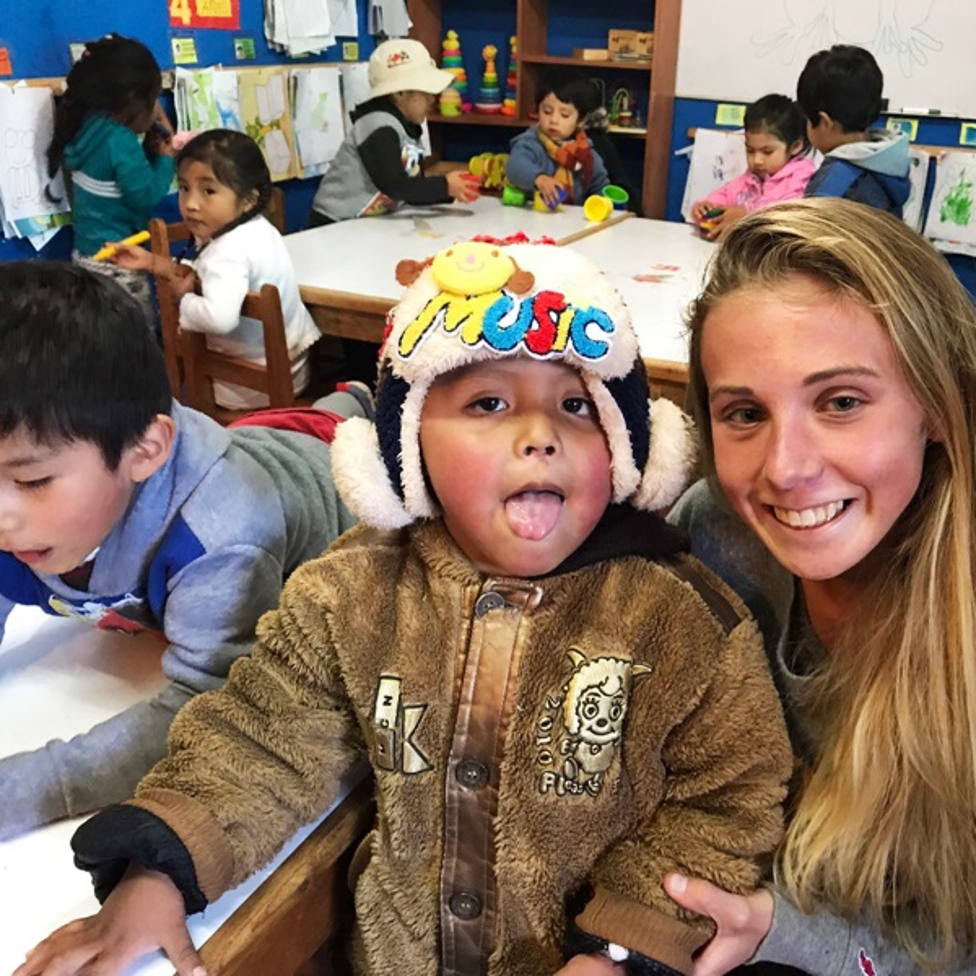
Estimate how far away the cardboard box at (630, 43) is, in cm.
496.1
